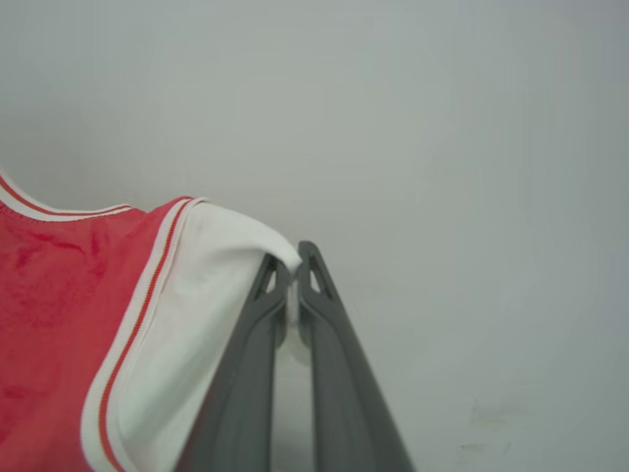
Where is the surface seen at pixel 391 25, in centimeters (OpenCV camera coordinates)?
(7.5, -20.5, 31.2)

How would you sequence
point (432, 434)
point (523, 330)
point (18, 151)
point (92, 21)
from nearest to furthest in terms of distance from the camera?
point (92, 21) < point (18, 151) < point (523, 330) < point (432, 434)

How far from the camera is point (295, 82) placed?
0.332m

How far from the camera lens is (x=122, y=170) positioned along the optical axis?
37.6cm

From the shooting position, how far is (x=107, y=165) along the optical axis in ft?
1.222

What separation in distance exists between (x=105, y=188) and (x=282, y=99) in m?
0.251

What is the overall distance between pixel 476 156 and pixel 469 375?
1.004 feet

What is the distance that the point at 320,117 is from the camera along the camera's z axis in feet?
1.129

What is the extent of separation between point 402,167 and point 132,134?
0.312 meters

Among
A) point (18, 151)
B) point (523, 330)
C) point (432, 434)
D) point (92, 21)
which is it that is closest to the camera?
point (92, 21)

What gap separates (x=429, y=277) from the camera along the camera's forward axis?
42.6cm

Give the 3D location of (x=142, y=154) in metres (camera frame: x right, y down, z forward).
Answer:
(-0.206, -0.098, 0.367)

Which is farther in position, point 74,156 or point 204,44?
point 74,156

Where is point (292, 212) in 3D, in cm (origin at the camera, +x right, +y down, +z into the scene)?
(-2.8, -3.0, 39.7)

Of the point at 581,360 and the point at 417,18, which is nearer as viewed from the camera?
the point at 417,18

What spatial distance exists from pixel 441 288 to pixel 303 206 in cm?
20.8

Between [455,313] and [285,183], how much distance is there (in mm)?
281

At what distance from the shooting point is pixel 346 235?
41.2 cm

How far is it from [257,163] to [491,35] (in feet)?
0.871

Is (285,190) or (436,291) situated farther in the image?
(436,291)

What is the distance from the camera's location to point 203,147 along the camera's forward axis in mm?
364

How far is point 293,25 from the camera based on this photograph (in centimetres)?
31.3

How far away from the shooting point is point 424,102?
333 millimetres
